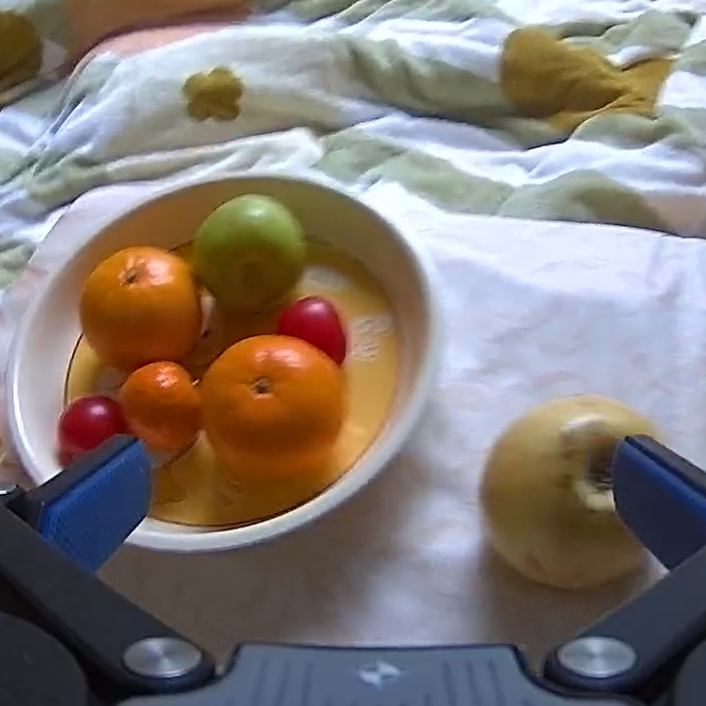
> Sweeping sideways from the photo's centre, which direction gets you to the large yellowish pear-like fruit at 552,525 before you hit the edge, right or left?
right
> Is a left pan the correct fix for the large yellowish pear-like fruit at 552,525 being off-centre?
no
> If the robot collected items in top-down order as shown in the photo, which of the green fruit at 249,247 or the orange at 271,395 would be collected later?
the orange
